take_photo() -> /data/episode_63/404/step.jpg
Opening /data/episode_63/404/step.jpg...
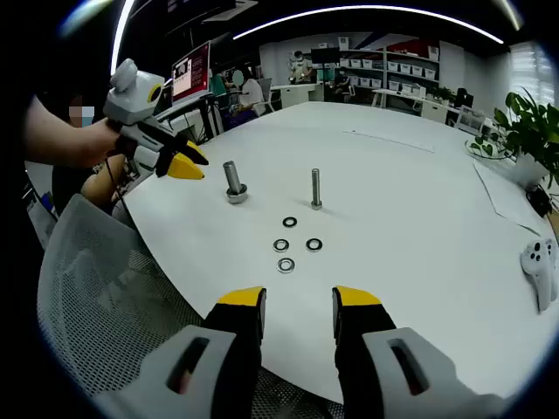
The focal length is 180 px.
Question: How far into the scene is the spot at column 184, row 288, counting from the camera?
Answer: around 17.8 cm

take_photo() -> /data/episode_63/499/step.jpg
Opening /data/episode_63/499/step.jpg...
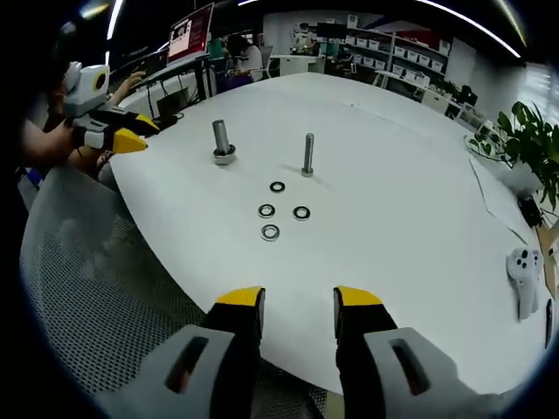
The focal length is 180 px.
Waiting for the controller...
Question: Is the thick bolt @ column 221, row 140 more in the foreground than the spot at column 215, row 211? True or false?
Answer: false

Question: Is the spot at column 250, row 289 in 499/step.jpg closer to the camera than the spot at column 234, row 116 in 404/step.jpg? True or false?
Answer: true

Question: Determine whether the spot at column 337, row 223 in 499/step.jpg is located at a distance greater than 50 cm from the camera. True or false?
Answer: false

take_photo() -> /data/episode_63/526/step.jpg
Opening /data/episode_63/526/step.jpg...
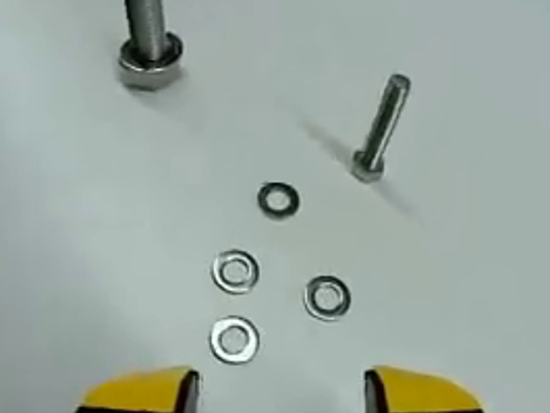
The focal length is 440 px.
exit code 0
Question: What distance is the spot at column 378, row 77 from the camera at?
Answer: around 25.5 cm

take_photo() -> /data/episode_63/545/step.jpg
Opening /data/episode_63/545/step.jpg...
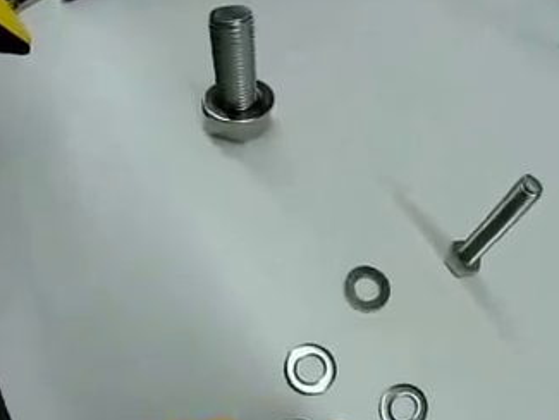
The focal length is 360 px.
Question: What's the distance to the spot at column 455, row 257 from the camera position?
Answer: around 14.9 cm

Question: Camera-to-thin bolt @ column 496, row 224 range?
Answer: around 12.1 cm

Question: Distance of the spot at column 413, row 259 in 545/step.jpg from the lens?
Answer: around 15.2 cm

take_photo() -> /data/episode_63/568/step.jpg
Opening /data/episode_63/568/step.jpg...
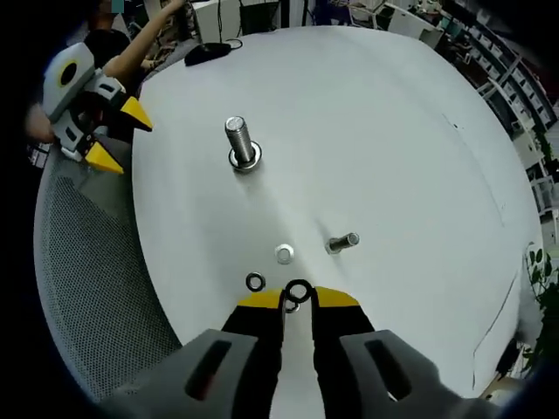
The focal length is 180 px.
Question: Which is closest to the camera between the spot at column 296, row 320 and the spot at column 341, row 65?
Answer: the spot at column 296, row 320

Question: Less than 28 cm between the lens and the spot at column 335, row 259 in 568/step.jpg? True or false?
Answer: true

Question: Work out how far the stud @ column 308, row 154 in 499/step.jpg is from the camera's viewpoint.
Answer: around 22.7 cm

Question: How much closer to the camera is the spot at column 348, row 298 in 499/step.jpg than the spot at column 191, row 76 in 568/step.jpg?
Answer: 18.5 cm

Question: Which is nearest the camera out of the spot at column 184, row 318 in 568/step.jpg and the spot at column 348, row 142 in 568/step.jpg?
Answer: the spot at column 184, row 318 in 568/step.jpg

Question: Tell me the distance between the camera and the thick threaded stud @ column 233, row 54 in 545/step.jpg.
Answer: around 14.9 cm

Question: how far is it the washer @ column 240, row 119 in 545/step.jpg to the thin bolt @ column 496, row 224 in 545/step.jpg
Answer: around 12.4 cm

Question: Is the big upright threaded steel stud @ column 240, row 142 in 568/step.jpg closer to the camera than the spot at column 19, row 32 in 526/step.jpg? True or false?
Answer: true

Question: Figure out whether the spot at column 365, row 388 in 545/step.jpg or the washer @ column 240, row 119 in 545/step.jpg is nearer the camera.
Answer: the spot at column 365, row 388 in 545/step.jpg

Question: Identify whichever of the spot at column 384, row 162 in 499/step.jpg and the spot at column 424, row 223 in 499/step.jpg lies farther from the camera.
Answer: the spot at column 384, row 162 in 499/step.jpg

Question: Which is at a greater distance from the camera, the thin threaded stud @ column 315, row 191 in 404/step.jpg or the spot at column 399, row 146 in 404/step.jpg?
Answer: the spot at column 399, row 146 in 404/step.jpg

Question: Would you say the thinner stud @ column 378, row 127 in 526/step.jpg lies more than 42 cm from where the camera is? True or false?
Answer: false

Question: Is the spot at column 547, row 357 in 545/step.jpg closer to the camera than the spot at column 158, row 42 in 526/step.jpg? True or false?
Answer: true

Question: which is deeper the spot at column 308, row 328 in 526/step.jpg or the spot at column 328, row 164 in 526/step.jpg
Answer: the spot at column 328, row 164 in 526/step.jpg

